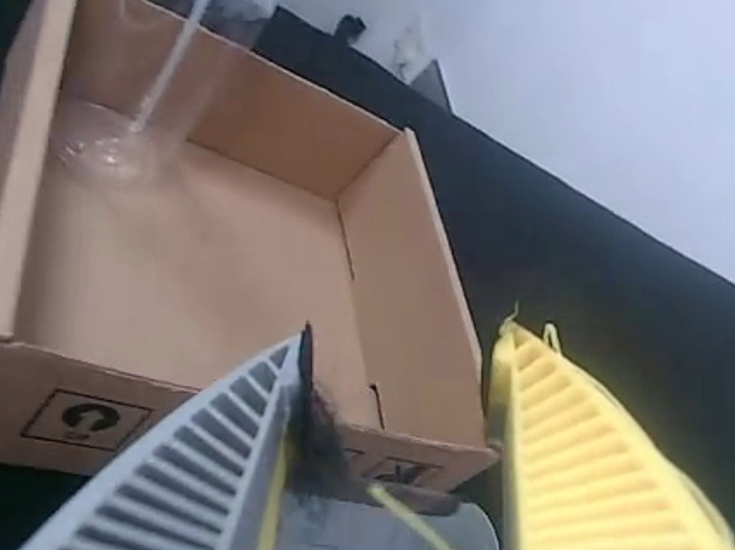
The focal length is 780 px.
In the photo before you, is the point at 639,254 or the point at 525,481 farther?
the point at 639,254

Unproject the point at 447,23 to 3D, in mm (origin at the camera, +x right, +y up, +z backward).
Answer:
(142, 447, -1360)

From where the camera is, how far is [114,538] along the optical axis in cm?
8.6

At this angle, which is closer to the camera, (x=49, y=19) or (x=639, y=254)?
(x=49, y=19)

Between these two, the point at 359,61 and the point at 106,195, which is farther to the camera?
the point at 359,61

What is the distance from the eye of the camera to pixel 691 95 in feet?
2.933

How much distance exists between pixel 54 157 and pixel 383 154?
0.454ft

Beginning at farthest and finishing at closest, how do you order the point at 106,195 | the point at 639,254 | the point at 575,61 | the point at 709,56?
the point at 575,61
the point at 709,56
the point at 639,254
the point at 106,195

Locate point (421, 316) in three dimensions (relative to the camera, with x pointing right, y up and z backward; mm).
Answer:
(20, -16, -294)

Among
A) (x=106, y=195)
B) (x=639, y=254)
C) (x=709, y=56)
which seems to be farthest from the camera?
(x=709, y=56)

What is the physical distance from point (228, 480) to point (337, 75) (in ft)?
1.270

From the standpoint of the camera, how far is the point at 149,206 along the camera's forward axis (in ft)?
0.962

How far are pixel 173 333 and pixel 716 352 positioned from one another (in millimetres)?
454

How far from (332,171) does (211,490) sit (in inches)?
10.61

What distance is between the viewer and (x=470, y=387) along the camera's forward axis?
0.264 meters

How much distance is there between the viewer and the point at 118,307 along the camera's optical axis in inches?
10.13

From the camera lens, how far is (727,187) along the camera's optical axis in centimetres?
83.6

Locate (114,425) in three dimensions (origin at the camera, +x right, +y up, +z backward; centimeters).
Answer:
(-6.4, -3.8, -20.4)

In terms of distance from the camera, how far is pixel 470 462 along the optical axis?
0.259m

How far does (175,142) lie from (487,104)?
0.999 meters

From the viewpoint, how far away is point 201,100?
0.912ft

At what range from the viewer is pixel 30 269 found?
0.245m

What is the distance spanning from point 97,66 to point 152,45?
0.030 meters
